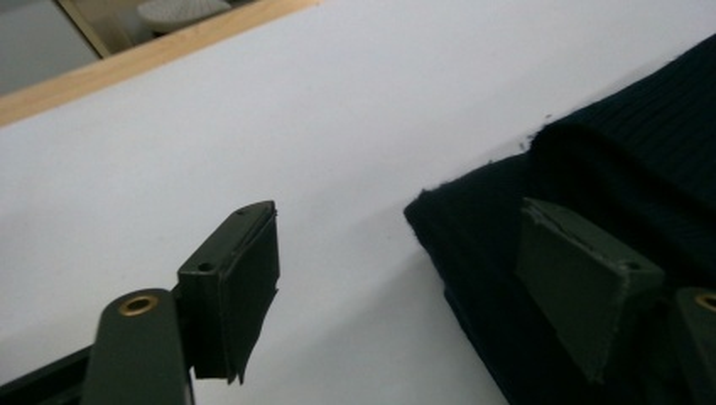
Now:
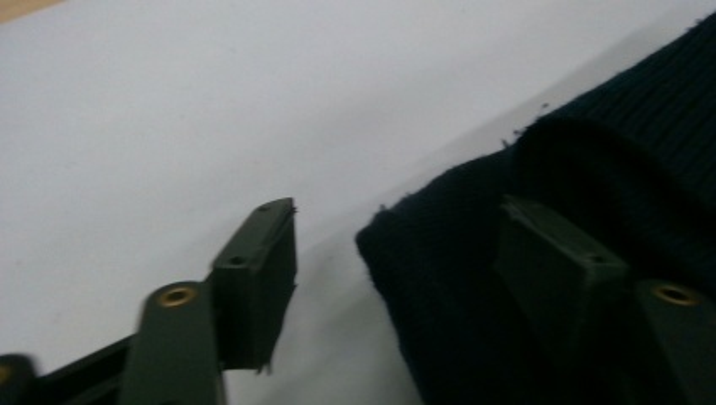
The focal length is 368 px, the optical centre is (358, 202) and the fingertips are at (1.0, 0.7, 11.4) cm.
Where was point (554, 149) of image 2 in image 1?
[562, 150]
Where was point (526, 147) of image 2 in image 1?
[537, 149]
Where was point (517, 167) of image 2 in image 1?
[533, 171]
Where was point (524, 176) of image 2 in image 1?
[539, 179]
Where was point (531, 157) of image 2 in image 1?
[543, 161]
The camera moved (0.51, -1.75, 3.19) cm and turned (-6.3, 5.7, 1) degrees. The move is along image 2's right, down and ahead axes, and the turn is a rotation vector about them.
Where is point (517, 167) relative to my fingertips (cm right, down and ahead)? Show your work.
In image 1: (533, 171)
Lens distortion: small
Without the rotation = (533, 171) rotated by (6.3, -5.7, -1) degrees = (491, 129)
Disparity in y = 129 - 167 = -38 px
Pixels from centre = 129 - 202 = -73 px
Depth = (focal length * move down - pixels from centre * move ahead) / disparity = (368 * (-1.75) - (-73) * 3.19) / (-38) = (-644 - (-232.87)) / (-38) = -411.13 / (-38) = 10.8 cm
Right of the camera = (x - centre x) * depth / focal length = (517 - 358) * 10.8 / 368 = 4.7 cm
Down from the camera = (y - centre y) * depth / focal length = (167 - 202) * 10.8 / 368 = -1.0 cm
From the fingertips = (right, down, depth) - fingertips = (4.7, -1.0, 10.8) - (1.0, 0.7, 11.4) = (3.7, -1.7, -0.6) cm
Between the fingers? no
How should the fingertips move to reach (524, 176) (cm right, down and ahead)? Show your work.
In image 1: (539, 179)
Lens distortion: small
Without the rotation = (539, 179) rotated by (6.3, -5.7, -1) degrees = (497, 137)
Disparity in y = 137 - 176 = -39 px
Pixels from centre = 137 - 202 = -65 px
Depth = (focal length * move down - pixels from centre * move ahead) / disparity = (368 * (-1.75) - (-65) * 3.19) / (-39) = (-644 - (-207.35)) / (-39) = -436.65 / (-39) = 11.2 cm
Right of the camera = (x - centre x) * depth / focal length = (524 - 358) * 11.2 / 368 = 5.1 cm
Down from the camera = (y - centre y) * depth / focal length = (176 - 202) * 11.2 / 368 = -0.8 cm
From the fingertips = (right, down, depth) - fingertips = (5.1, -0.8, 11.2) - (1.0, 0.7, 11.4) = (4.1, -1.5, -0.2) cm
Between the fingers? maybe
